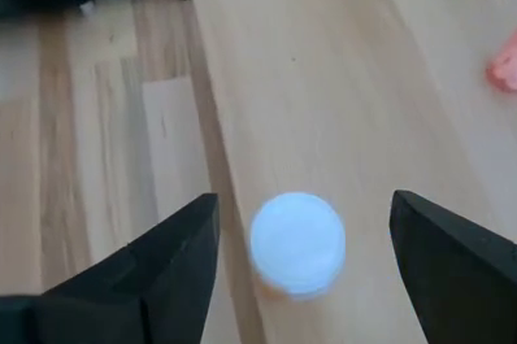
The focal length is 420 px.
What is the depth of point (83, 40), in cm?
38.8
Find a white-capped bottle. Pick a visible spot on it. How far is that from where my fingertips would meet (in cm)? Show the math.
Where the fingertips would meet: pixel (308, 210), depth ≈ 10.9 cm
White-capped bottle: pixel (298, 243), depth ≈ 11.4 cm
Ahead = object depth − fingertip depth = 11.4 − 10.9 = 0.5 cm
Right of the fingertips ≈ -0.2 cm
Down from the fingertips ≈ 1.0 cm
Total distance = √(ahead² + right² + down²) = √(0.5² + (-0.2)² + 1.0²) = 1.1 cm
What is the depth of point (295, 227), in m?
0.12
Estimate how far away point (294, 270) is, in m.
0.11
